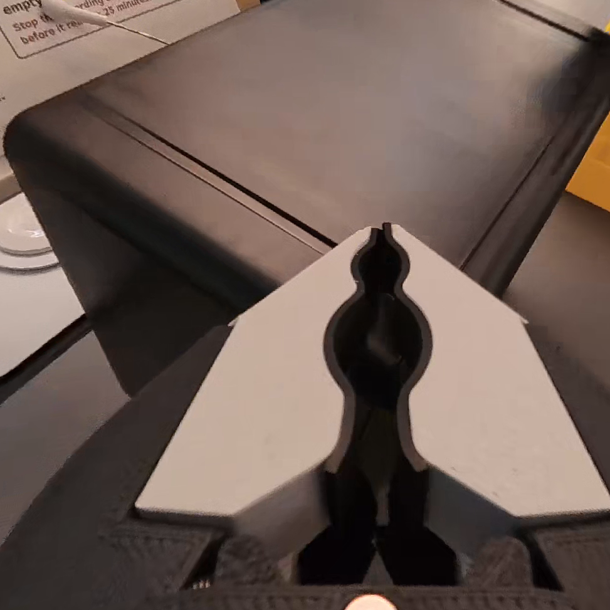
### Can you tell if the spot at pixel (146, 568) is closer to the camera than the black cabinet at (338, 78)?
yes

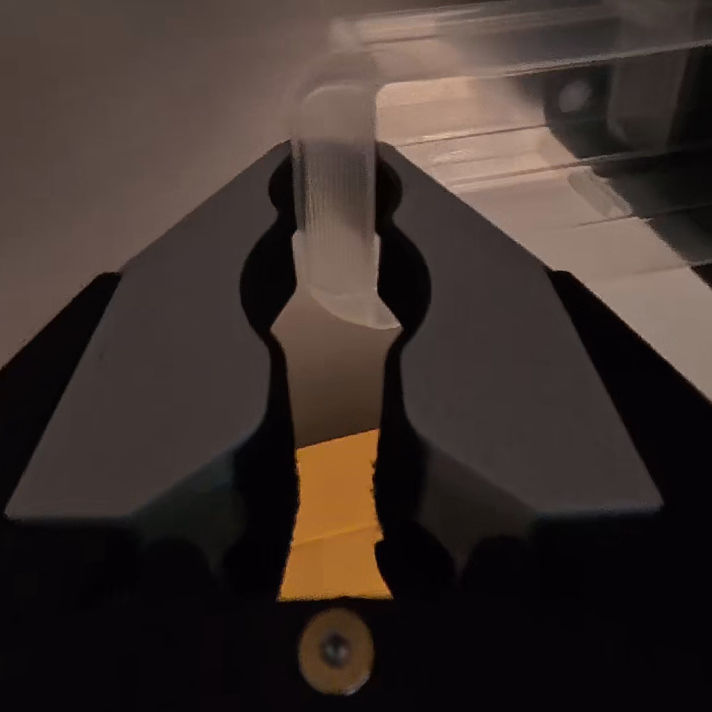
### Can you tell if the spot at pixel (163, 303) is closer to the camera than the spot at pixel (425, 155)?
yes

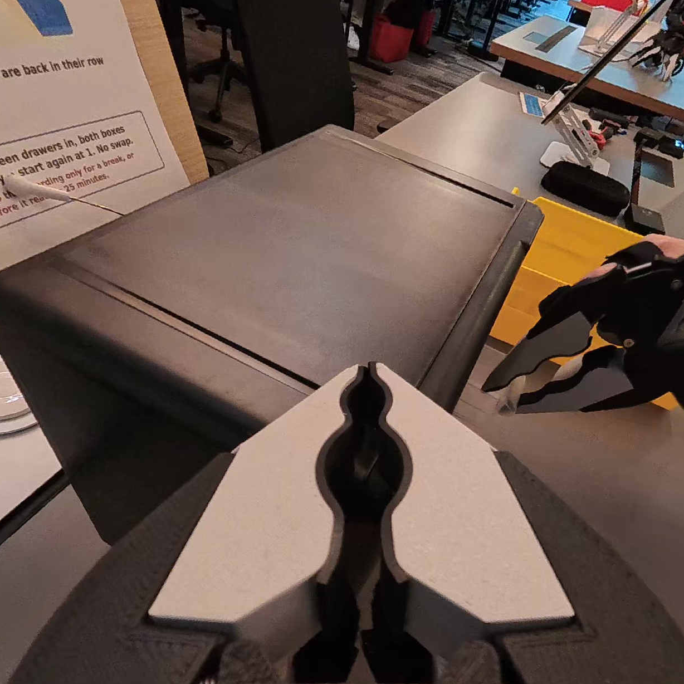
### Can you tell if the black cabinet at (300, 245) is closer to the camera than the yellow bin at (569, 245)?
yes

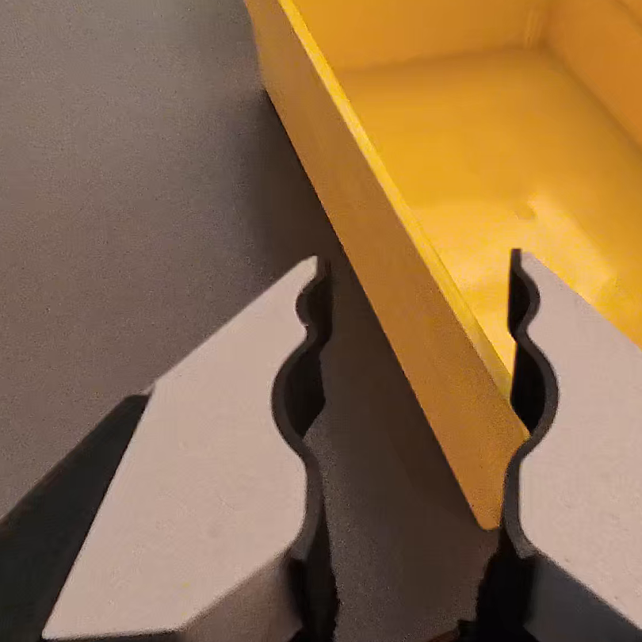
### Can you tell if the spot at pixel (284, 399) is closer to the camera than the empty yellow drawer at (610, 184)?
yes

